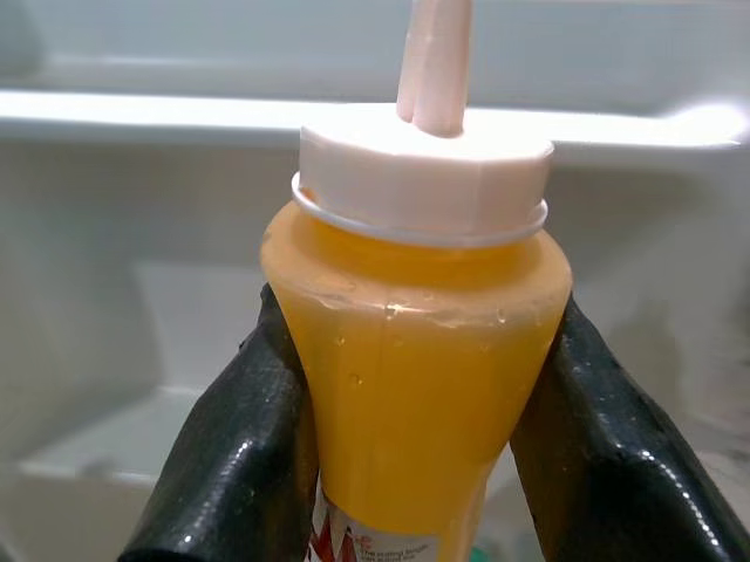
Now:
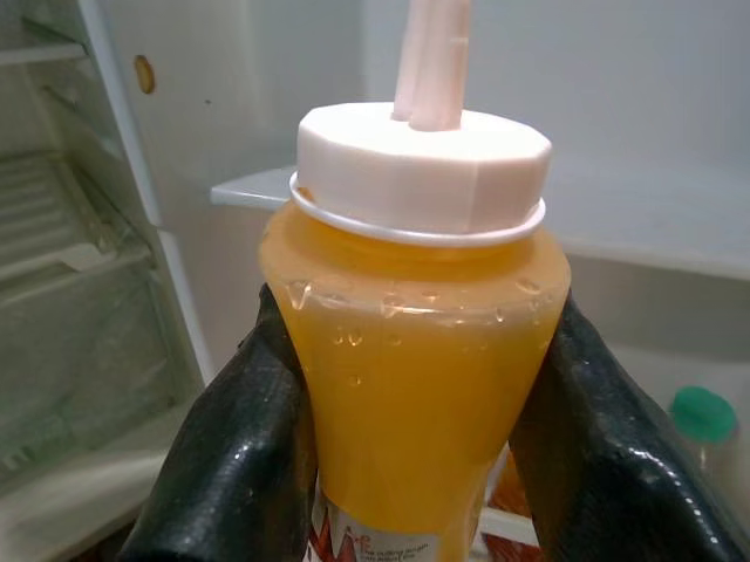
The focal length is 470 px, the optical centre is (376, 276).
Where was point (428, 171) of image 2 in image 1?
moved
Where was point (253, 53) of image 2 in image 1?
[56, 373]
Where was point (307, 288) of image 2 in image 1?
moved
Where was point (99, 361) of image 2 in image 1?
out of view
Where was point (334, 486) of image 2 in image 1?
on the gripper
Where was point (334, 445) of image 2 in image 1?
on the gripper
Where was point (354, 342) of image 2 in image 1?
moved
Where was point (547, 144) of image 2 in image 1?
on the gripper
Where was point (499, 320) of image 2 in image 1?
moved
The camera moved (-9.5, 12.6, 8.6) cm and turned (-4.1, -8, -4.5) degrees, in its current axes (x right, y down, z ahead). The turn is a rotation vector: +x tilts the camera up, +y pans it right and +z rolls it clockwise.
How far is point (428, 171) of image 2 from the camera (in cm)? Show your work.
Match in image 1: it moved, so can't triangulate
Depth by eye ≈ 5.5 cm
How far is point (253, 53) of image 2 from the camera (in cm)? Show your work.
Match in image 1: (56, 373)
Lens distortion: small
With the camera's turn undone = (56, 373) rotated by (4.1, 8, 4.5) degrees = (142, 312)
Parallax in y = 312 - 53 = 259 px
Pixels from centre = 312 - 276 = 36 px
Depth = (focal length × move down - pixels from centre × move ahead) / parallax = (470 × 12.6 - 36 × 8.6) / 259 = (5922 - 309.6) / 259 = 5612.4 / 259 = 21.7 cm
